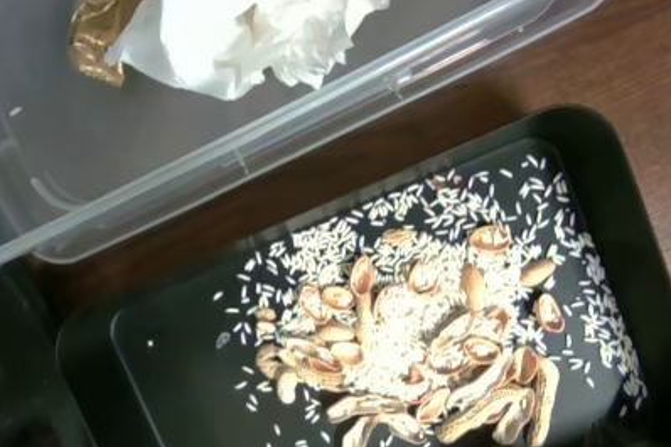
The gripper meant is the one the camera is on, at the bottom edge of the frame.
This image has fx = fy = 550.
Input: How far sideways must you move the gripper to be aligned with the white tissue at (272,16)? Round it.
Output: Left: 0.02 m.
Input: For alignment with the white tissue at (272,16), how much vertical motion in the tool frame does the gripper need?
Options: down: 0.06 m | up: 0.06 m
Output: up: 0.06 m
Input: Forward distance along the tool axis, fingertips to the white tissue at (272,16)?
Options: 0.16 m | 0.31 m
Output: 0.16 m
